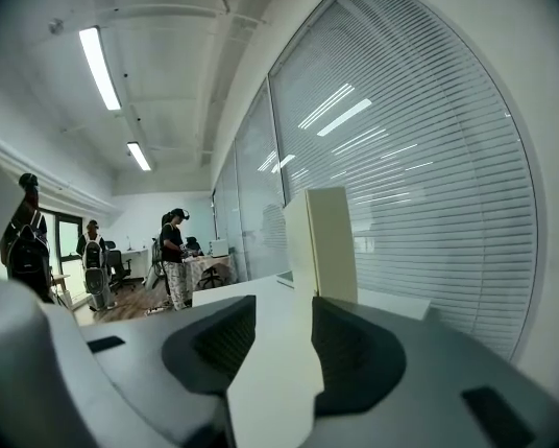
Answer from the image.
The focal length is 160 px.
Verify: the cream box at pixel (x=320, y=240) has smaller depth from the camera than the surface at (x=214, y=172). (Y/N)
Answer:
Y
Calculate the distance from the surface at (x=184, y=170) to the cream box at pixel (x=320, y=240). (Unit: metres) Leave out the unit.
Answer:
5.157
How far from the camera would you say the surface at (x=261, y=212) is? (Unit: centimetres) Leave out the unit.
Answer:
137.5
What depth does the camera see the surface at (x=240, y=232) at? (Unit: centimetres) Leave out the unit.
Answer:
200.5
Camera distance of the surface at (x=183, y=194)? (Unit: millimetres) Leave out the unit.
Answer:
4088
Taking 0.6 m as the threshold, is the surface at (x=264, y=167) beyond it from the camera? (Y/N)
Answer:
Y
